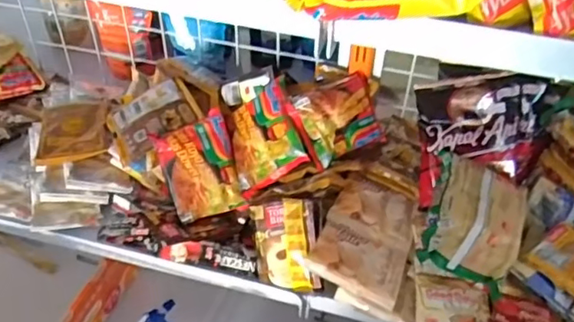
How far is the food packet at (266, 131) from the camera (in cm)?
74.8
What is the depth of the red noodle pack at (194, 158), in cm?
74.0
